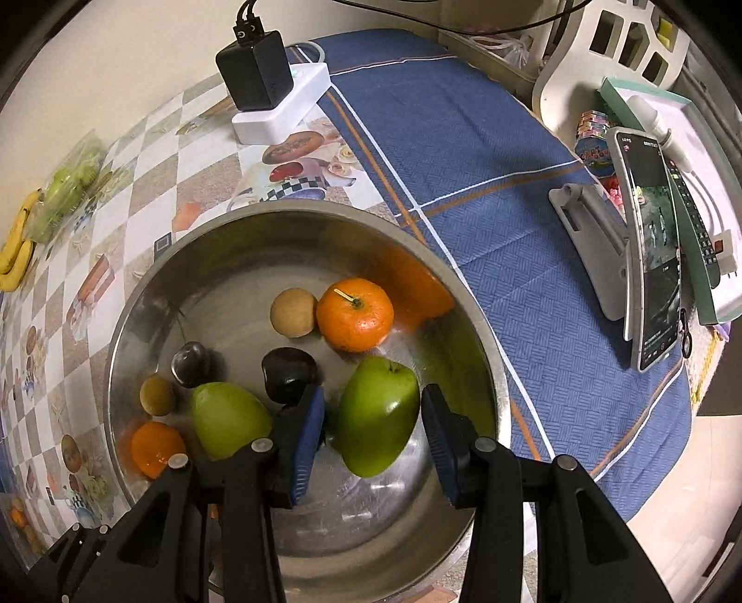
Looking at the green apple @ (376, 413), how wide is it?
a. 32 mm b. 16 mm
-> a. 32 mm
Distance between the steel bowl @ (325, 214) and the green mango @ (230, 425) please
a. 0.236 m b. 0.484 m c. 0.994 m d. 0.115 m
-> d. 0.115 m
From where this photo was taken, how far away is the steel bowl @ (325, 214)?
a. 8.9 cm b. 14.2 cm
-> b. 14.2 cm
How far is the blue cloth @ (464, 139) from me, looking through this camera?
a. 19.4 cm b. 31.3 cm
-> a. 19.4 cm
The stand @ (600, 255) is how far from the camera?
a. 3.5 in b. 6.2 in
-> b. 6.2 in
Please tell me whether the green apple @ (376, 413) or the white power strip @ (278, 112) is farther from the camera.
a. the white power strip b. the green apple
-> a. the white power strip
